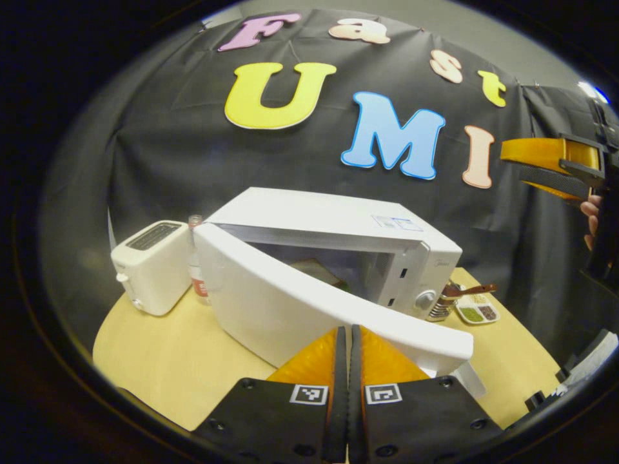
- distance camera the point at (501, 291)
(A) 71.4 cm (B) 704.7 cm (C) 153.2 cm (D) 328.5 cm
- A
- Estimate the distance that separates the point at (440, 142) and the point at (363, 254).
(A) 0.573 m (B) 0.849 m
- A
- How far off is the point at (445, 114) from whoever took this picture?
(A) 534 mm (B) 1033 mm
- A
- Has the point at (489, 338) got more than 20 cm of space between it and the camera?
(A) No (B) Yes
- B
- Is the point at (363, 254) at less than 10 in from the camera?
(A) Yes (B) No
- B
